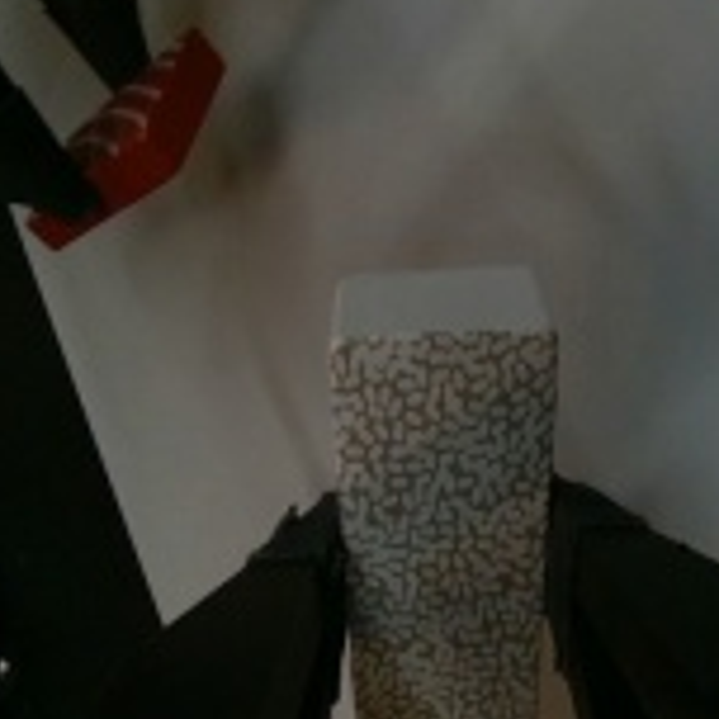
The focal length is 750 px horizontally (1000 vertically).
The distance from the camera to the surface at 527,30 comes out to 19.6cm.
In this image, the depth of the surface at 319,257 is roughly 23.4cm.
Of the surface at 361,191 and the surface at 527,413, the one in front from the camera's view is the surface at 527,413.
